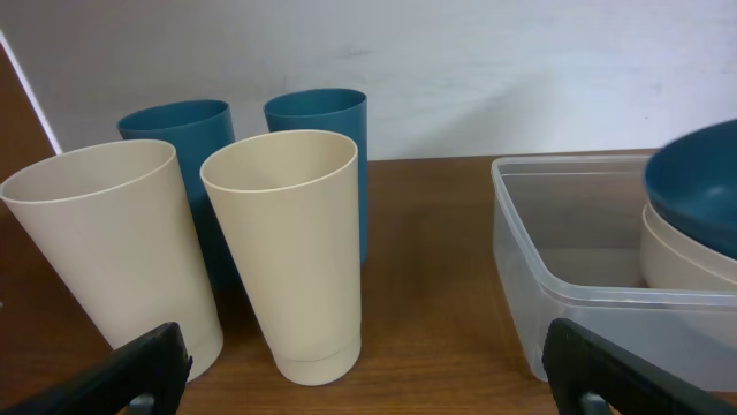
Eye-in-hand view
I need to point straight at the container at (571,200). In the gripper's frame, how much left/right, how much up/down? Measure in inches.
7.8in right and 3.2in down
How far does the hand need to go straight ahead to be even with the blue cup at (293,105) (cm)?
27.5cm
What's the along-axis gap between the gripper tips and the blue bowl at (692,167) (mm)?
219mm
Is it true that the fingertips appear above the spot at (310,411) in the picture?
Yes
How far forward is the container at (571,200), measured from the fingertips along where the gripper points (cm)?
26.0cm
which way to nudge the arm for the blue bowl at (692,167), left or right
Right
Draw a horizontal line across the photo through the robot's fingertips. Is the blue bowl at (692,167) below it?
No
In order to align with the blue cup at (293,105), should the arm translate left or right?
Left
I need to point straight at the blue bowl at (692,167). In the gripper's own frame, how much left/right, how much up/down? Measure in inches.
10.5in right and 1.3in down
